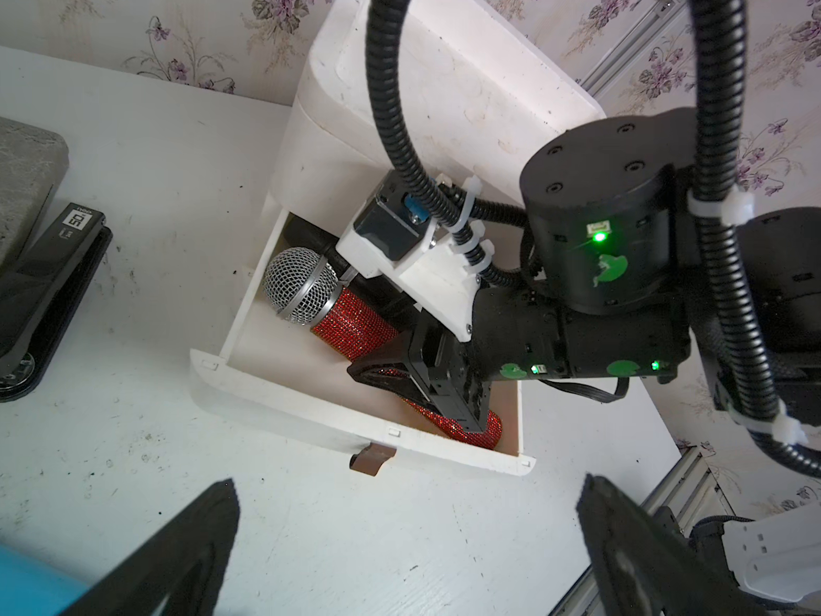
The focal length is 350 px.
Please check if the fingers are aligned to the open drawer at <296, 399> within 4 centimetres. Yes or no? No.
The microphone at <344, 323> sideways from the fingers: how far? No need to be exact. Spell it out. Left: five centimetres.
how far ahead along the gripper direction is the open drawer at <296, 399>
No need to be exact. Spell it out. Nine centimetres.
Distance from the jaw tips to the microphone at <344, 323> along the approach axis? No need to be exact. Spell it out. Sixteen centimetres.
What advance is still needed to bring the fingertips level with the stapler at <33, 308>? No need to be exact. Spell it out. Fifteen centimetres.
